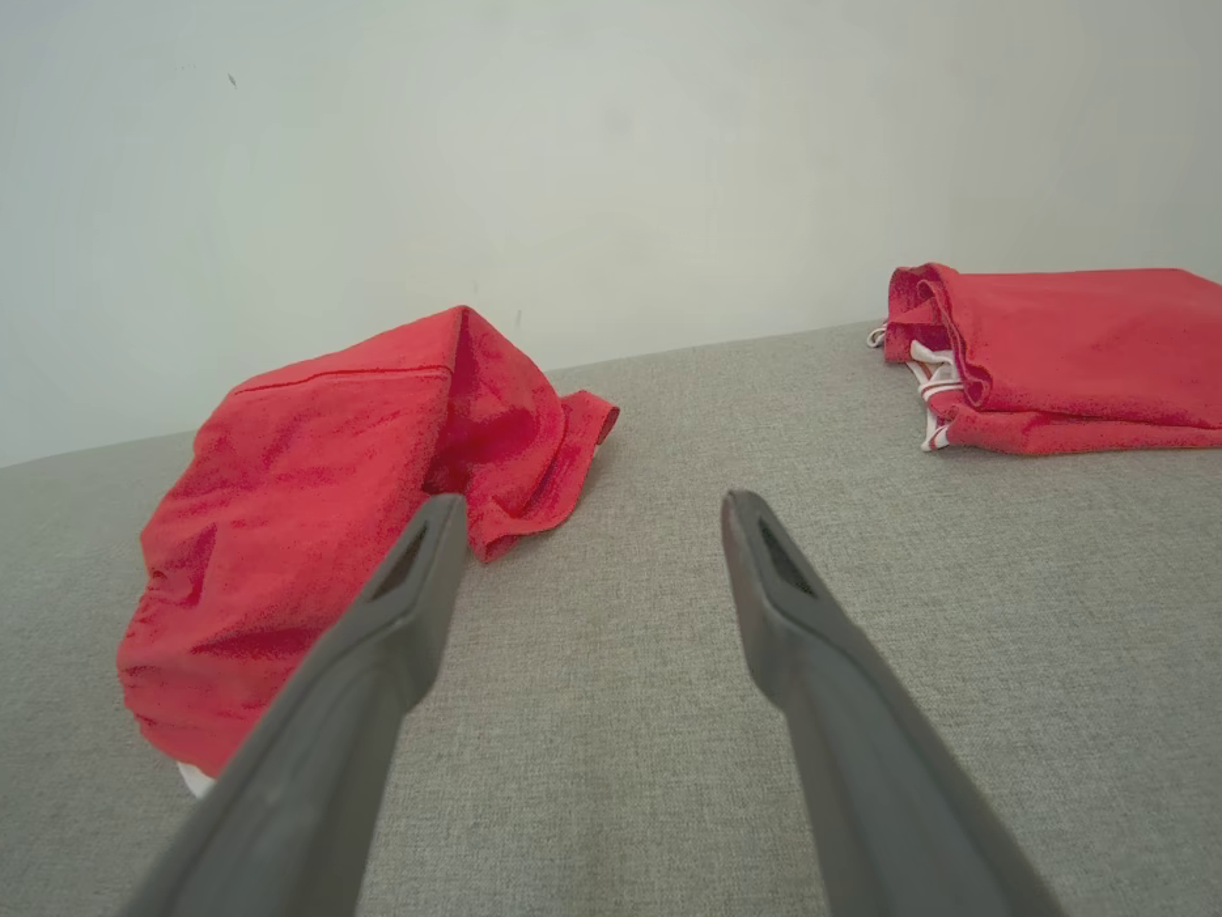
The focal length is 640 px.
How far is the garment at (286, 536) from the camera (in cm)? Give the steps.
True size ~ 20.0 cm
Edge pixels: (118, 660), (527, 360)
Size in the image = sqrt((527 - 118)**2 + (660 - 360)**2) = 507 px
Depth = focal length * true size / size in the image = 640 * 20.0 / 507 = 25.2 cm
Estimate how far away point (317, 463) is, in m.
0.229
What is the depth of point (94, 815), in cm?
21.3
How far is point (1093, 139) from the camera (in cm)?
52.3
